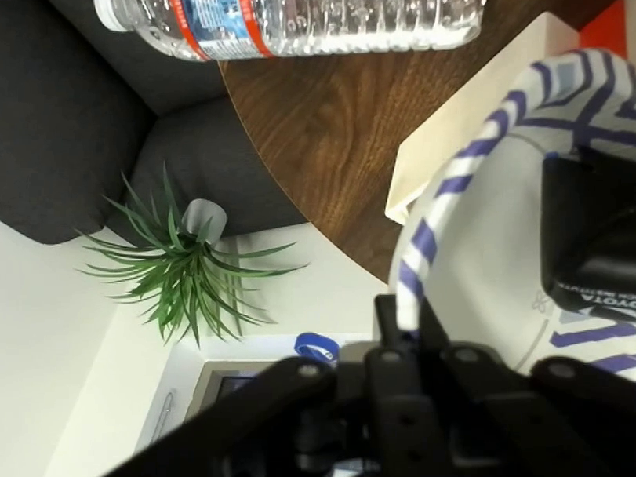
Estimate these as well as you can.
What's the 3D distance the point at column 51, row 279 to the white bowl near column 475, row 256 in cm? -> 120.5cm
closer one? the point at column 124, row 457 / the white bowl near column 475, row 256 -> the white bowl near column 475, row 256
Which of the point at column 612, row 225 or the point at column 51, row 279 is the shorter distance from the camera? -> the point at column 612, row 225
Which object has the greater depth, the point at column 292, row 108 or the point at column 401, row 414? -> the point at column 292, row 108
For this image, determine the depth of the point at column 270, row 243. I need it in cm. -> 123.3cm
